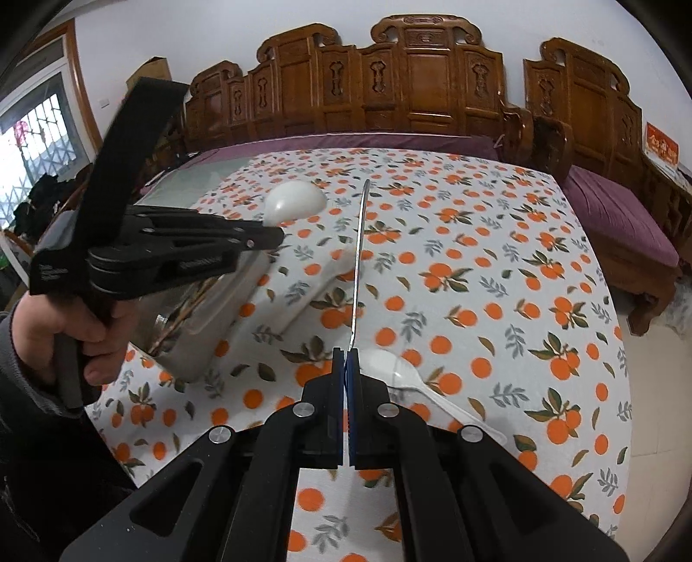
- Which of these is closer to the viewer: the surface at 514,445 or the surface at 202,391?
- The surface at 514,445
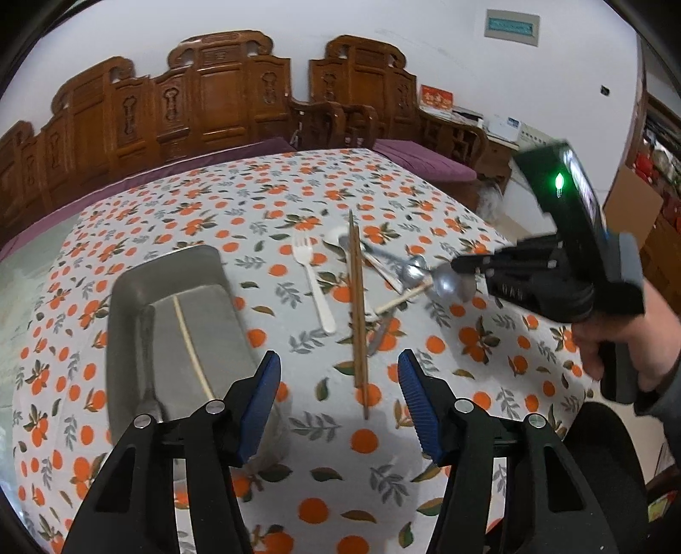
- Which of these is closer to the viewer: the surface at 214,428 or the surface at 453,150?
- The surface at 214,428
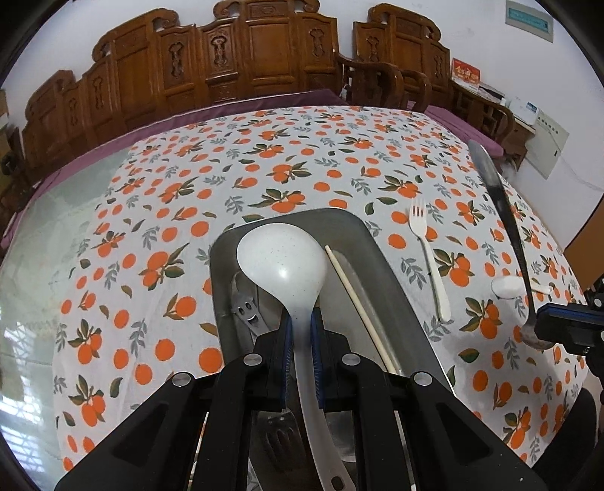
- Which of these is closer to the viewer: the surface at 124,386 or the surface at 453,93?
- The surface at 124,386
